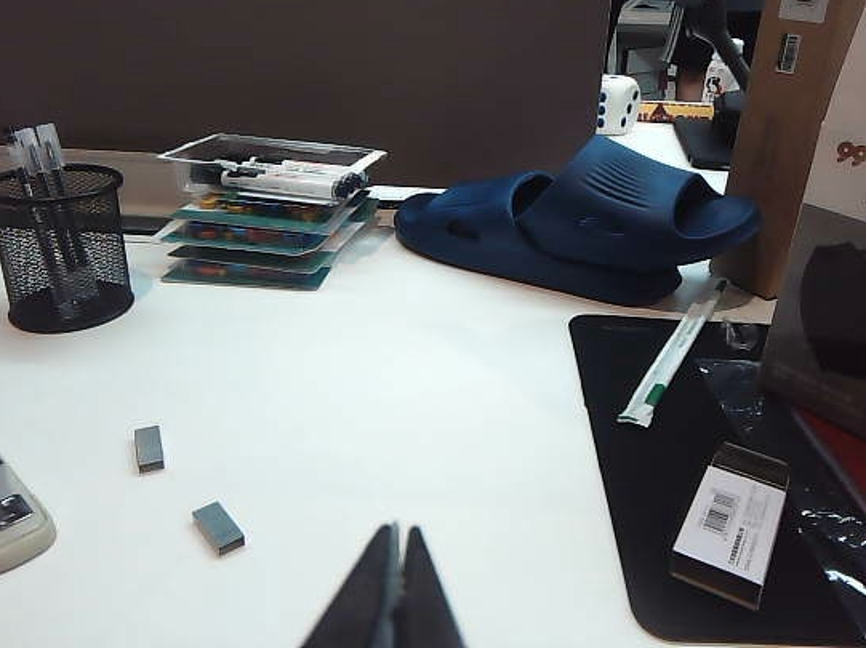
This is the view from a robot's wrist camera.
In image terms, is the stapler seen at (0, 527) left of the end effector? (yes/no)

yes

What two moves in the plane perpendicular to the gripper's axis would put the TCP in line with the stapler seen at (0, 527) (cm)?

left by 20.3 cm, down by 19.1 cm

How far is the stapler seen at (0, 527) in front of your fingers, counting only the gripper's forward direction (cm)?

15.0 cm

